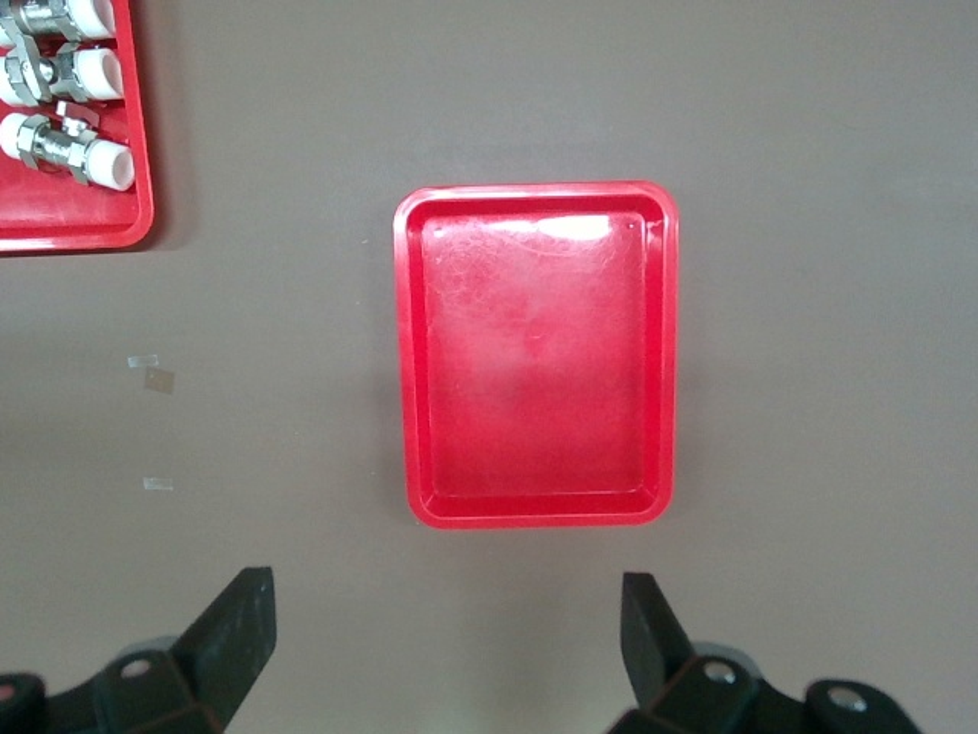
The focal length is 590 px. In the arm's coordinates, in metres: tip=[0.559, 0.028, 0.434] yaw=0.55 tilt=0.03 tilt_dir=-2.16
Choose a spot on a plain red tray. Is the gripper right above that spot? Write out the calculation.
Plain red tray: pixel (538, 289)
Going straight down, the gripper lands at: (488, 373)
Gap right in the picture: about 0.050 m
Gap up in the picture: about 0.084 m
Picture right, in the arm's axes = (cos(yaw), sin(yaw)) = (cos(0.55), sin(0.55)) = (0.853, 0.523)
Picture up, in the arm's axes = (-sin(yaw), cos(yaw)) = (-0.523, 0.853)
Move = gap right * picture right + gap up * picture up = 0.050 * (0.853, 0.523) + 0.084 * (-0.523, 0.853) = (-0.001, 0.098) m
Target = tip + move = (0.559, 0.028) + (-0.001, 0.098) = (0.558, 0.126) m
Distance to move = sqrt((-0.001)^2 + 0.098^2) = 0.098 m
Lined up (within 0.02 m)? 0.098 >= 0.02, so no
